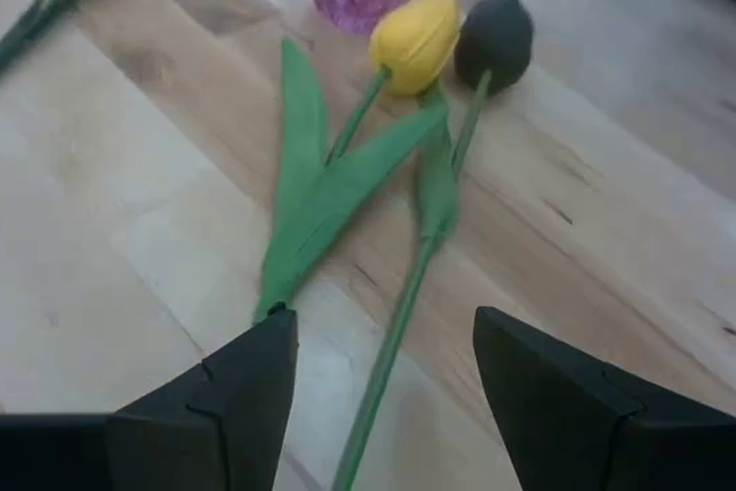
Where the small purple vase is the reference, is the dark tulip near (494, 48) right or left of it in the photo? right
what's the camera-frame offset from the small purple vase near (350, 21) to the yellow tulip near (415, 36) (left/right, up/down, forward/back)? Answer in cm. 2.5 cm right, then 2.7 cm down, then 4.1 cm back
Gripper should approach the dark tulip near (494, 48). Up or down in the image? up
